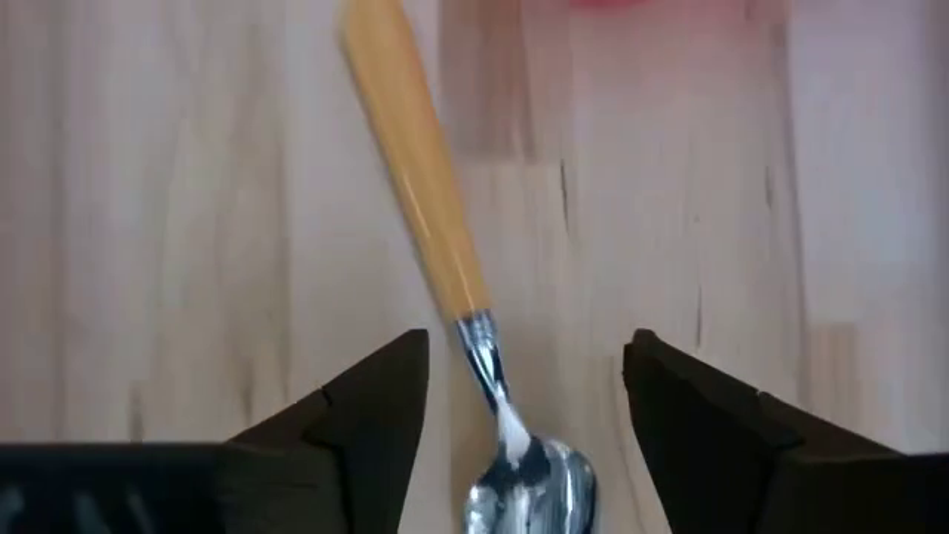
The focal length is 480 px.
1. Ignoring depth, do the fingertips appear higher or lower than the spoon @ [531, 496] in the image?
Higher.
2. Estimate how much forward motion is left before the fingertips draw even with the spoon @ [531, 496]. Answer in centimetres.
Approximately 0.8 centimetres.
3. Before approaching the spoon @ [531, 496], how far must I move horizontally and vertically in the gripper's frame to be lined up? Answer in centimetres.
0.4 centimetres right; 5.1 centimetres down.
